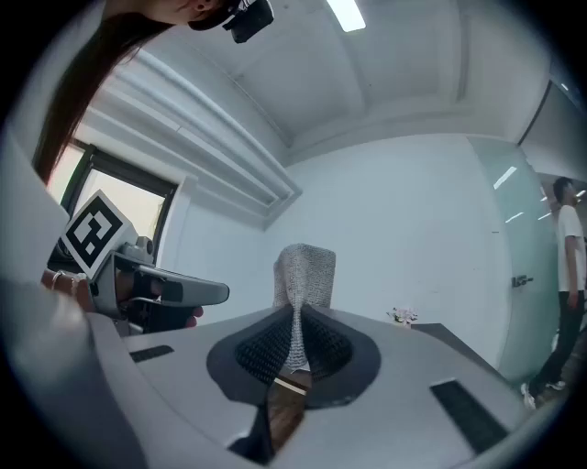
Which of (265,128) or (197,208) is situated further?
(265,128)

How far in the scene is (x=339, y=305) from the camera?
1.110 meters

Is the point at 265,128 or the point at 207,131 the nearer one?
the point at 207,131

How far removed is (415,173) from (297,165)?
1475mm

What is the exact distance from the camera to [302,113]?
1.877 meters

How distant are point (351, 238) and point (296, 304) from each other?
1.230 meters

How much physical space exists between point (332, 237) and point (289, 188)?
0.821 m

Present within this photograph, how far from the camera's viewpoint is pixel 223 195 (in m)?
1.327

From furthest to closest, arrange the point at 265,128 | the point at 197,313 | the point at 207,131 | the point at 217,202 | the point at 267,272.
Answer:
the point at 265,128 → the point at 267,272 → the point at 217,202 → the point at 207,131 → the point at 197,313

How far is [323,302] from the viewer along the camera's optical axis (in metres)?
0.122

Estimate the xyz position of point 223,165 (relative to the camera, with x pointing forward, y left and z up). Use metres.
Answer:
(1.204, 0.719, 0.699)

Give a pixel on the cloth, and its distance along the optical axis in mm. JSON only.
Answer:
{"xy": [305, 274], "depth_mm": 124}

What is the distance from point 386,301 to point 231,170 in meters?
1.866

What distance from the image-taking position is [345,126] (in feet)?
5.783

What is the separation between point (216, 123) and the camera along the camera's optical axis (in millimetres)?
816

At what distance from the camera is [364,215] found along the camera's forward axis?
122.0cm

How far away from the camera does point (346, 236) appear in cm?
125.8

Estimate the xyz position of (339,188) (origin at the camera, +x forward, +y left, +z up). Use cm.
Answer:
(143.0, -47.4, 51.6)
